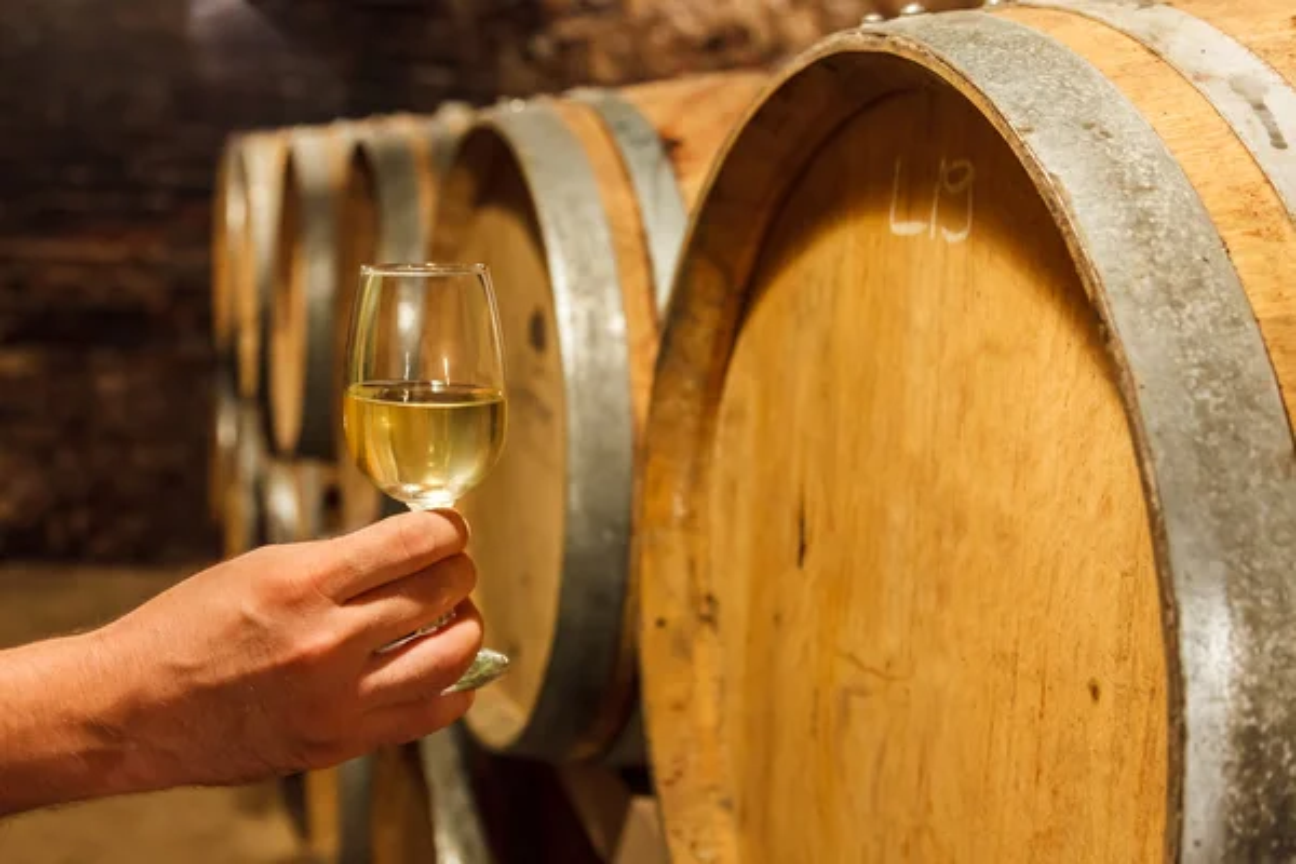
the large wooden barrel at [575, 379] distance to camera: 176 centimetres
